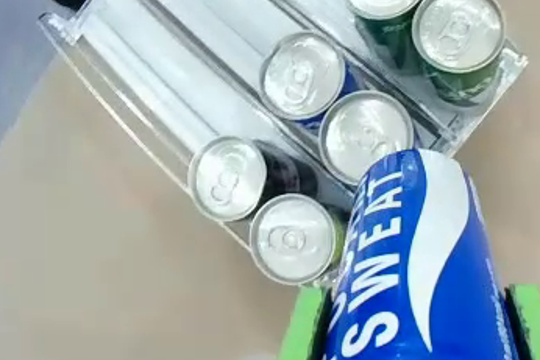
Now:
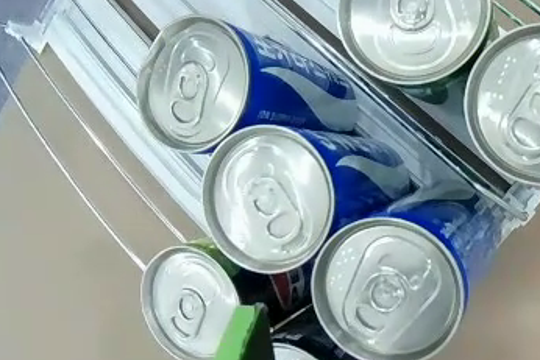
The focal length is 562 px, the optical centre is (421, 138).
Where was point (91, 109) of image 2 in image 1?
[120, 85]
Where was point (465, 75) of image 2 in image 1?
[413, 14]
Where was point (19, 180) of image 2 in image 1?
[47, 146]
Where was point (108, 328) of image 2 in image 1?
[122, 265]
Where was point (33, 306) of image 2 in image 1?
[50, 255]
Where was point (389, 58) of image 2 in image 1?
[369, 6]
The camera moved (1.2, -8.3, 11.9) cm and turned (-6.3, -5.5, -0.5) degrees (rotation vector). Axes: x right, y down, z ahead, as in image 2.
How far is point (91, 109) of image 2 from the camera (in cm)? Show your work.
Same point in image 1: (120, 85)
Lens distortion: too large to triangulate
Depth: about 36.8 cm
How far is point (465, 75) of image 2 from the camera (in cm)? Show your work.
Same point in image 1: (413, 14)
Lens distortion: small
With the camera's turn undone = (413, 14) rotated by (6.3, 5.5, 0.5) degrees = (469, -53)
Disparity in y = -53 - 75 = -128 px
Pixels from centre = -53 - 138 = -191 px
Depth = (focal length * move down - pixels from centre * move ahead) / disparity = (562 * (-8.3) - (-191) * 11.9) / (-128) = (-4664.6 - (-2272.9)) / (-128) = -2391.7 / (-128) = 18.7 cm
